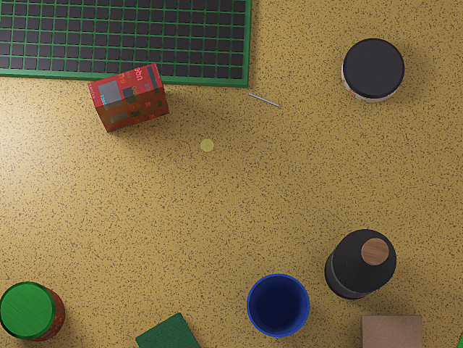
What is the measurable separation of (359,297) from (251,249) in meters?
0.164

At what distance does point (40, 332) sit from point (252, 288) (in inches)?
10.91

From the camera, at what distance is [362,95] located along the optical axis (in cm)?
183.7

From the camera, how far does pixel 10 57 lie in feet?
6.110

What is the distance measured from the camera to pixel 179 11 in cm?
187.0

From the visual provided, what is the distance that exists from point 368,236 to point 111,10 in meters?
0.513

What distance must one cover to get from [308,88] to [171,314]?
1.195 ft

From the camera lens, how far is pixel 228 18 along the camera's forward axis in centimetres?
186.8

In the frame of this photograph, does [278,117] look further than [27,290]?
Yes

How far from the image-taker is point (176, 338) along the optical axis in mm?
1792

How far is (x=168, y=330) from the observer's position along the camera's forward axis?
1.794m

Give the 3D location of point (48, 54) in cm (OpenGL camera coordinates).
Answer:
(-25.4, 16.6, -186.0)

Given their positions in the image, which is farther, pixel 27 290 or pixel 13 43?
pixel 13 43

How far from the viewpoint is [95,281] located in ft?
6.004

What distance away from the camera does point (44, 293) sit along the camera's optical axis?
1718 mm

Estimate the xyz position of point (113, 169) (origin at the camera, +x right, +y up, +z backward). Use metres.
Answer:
(-0.163, 0.006, -1.853)
